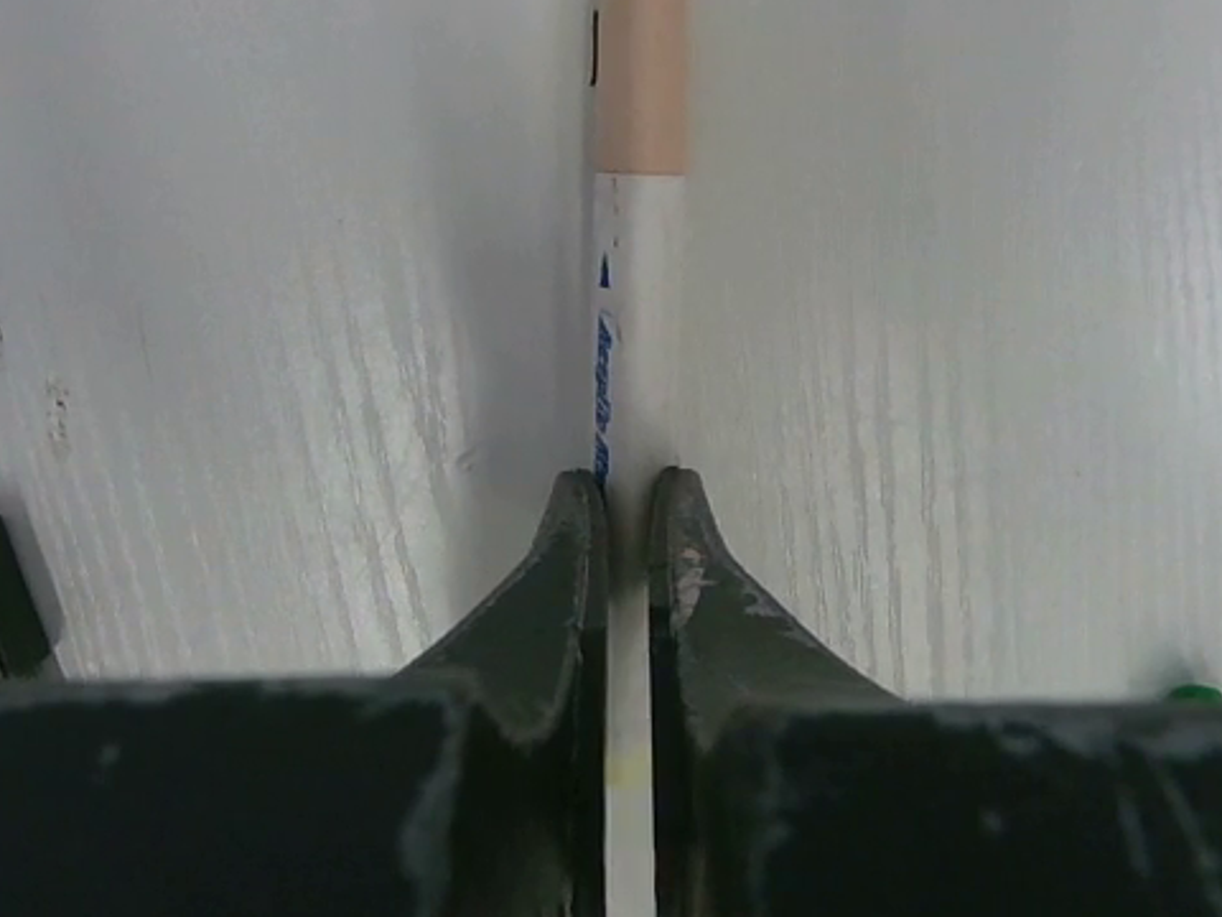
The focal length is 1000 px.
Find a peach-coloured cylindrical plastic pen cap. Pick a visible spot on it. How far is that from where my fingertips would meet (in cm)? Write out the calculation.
Where the fingertips would meet: pixel (633, 488), depth ~ 14.9 cm
Peach-coloured cylindrical plastic pen cap: pixel (642, 80), depth ~ 13.7 cm
Ahead = object depth - fingertip depth = 13.7 - 14.9 = -1.2 cm
Right of the fingertips ~ 0.2 cm
Down from the fingertips ~ -5.8 cm
Total distance = sqrt(ahead**2 + right**2 + down**2) = sqrt((-1.2)**2 + 0.2**2 + (-5.8)**2) = 5.9 cm
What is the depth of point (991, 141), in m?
0.145
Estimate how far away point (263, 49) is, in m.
0.136
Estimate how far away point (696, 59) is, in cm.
14.0
